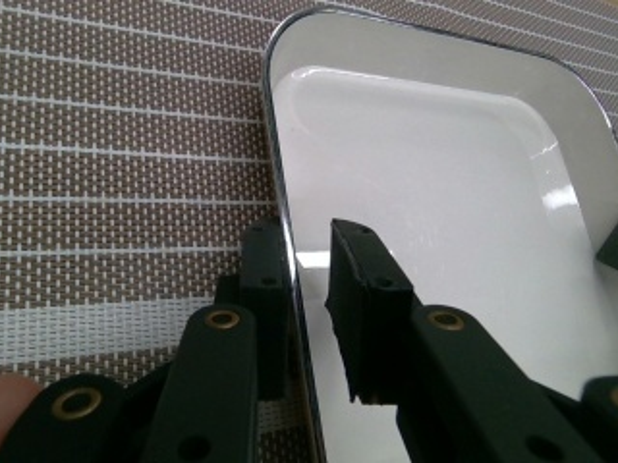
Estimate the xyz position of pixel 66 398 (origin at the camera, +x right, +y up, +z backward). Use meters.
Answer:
(-0.033, -0.023, -0.055)

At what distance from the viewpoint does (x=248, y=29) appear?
0.134m

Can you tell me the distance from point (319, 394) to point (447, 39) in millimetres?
116

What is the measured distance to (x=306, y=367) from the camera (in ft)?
0.264

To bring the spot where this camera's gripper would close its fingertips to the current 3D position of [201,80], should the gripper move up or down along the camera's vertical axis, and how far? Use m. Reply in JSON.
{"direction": "up", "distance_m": 0.052}

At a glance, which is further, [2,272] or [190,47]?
[190,47]

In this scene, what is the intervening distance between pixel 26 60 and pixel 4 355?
7.2cm

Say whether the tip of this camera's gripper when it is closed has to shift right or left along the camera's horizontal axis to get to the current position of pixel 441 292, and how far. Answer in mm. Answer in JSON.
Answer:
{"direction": "right", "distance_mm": 40}

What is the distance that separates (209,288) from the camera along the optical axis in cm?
10.5

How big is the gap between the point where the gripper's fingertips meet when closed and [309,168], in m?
0.025

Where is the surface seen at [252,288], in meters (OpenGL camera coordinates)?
(-0.010, -0.010, -0.073)

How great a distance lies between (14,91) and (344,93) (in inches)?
3.60

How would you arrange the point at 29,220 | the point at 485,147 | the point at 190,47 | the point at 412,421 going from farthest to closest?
the point at 485,147
the point at 190,47
the point at 29,220
the point at 412,421

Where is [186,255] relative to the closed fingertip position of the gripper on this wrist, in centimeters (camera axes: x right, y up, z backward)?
(-3.0, 0.1, 0.9)

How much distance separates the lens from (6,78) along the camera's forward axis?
9.6 cm

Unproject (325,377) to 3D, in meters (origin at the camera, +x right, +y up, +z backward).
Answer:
(0.004, -0.034, -0.097)

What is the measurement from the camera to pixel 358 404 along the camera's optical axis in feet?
0.325

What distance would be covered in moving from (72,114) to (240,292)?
68 mm

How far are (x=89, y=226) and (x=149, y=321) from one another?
0.027m

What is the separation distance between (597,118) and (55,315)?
0.662 feet

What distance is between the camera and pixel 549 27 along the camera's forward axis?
0.734 feet

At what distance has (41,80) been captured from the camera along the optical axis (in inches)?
3.92

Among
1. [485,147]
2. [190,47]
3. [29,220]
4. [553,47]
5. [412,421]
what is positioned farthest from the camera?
[553,47]

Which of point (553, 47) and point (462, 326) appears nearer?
point (462, 326)

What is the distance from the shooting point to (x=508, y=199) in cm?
16.7

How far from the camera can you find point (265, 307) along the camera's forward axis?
0.241ft
